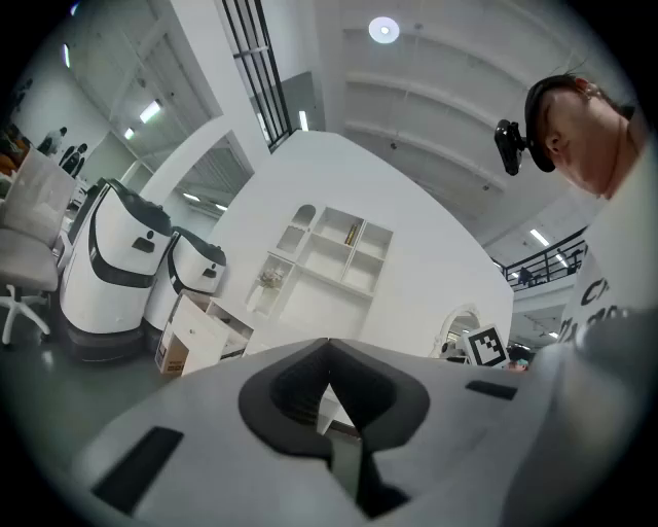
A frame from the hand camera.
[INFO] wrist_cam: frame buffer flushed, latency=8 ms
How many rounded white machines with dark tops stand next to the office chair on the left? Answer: There are two machines.
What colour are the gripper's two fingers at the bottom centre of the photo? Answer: Black
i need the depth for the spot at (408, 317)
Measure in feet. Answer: In this image, the depth of the spot at (408, 317) is roughly 4.5 feet.
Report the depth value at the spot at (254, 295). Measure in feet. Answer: The picture puts the spot at (254, 295) at a depth of 3.7 feet.
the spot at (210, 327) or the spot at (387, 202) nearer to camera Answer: In the comparison between the spot at (210, 327) and the spot at (387, 202), the closer to the camera is the spot at (210, 327).
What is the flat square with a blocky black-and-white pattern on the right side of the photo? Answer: A printed visual marker
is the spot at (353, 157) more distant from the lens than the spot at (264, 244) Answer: yes
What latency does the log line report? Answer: 8 ms
